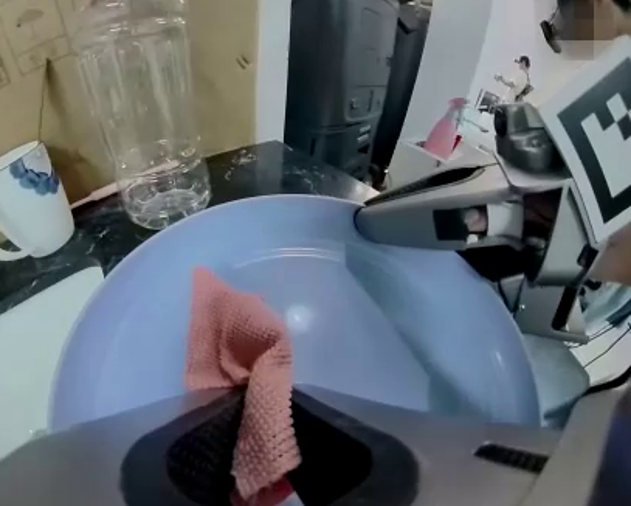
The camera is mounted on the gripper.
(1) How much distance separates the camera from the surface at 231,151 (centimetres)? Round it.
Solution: 31 cm or so.
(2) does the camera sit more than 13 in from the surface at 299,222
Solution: Nope.
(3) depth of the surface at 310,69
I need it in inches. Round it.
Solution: Roughly 25 in.
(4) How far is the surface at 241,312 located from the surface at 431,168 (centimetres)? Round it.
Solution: Estimated: 69 cm.
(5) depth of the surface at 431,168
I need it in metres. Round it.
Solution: I'd estimate 0.63 m.
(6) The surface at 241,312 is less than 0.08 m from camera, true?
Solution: Nope.
